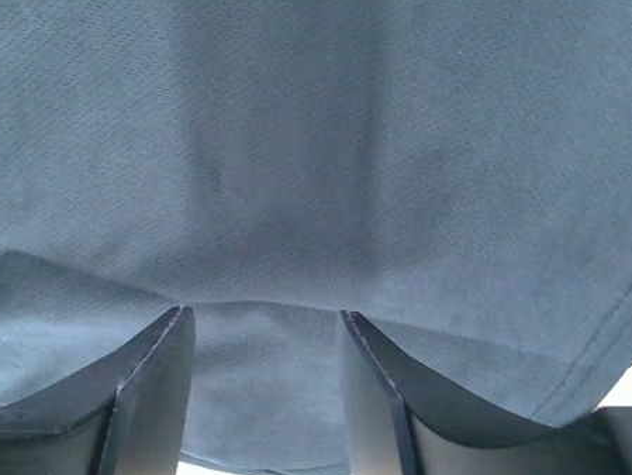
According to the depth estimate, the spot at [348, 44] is 5.5 in from the camera.
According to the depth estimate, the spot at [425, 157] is 6.1 in from the camera.
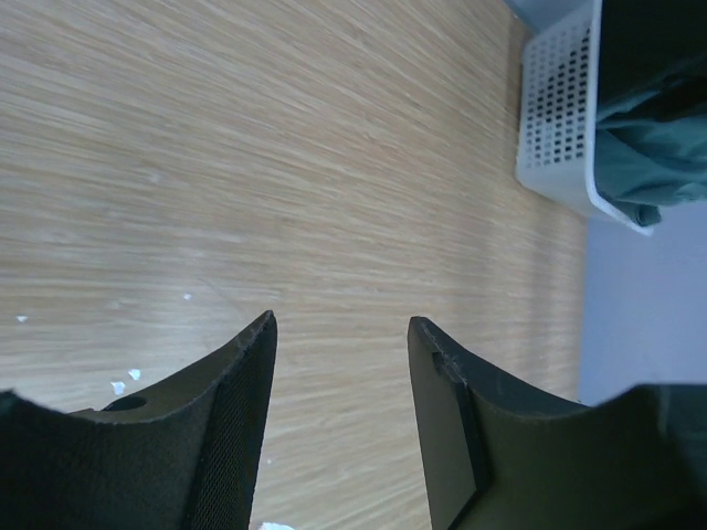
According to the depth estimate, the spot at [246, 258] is 11.4 in from the camera.
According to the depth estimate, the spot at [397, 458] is 16.2 in from the camera.
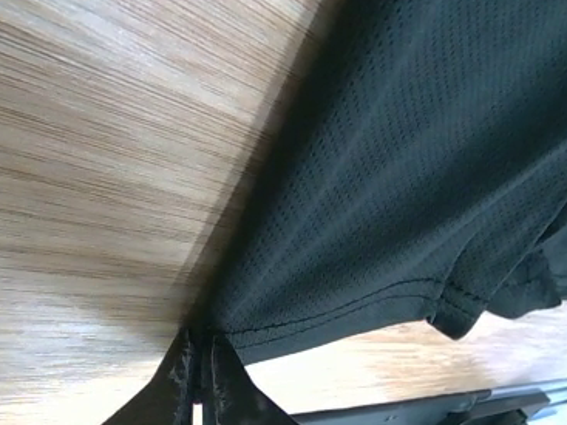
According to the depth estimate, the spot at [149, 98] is 3.6 in from the camera.
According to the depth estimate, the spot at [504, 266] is 8.3 in from the camera.
